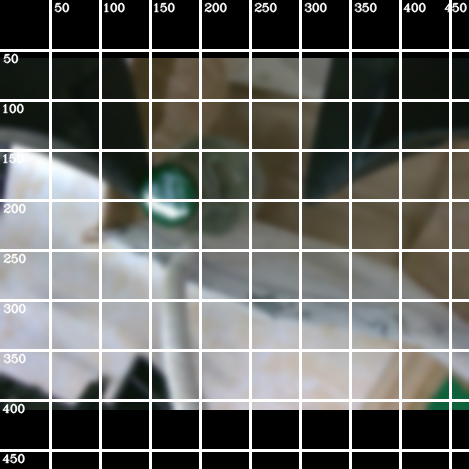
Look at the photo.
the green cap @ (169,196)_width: 2.5 centimeters
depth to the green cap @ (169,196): 11.8 centimeters
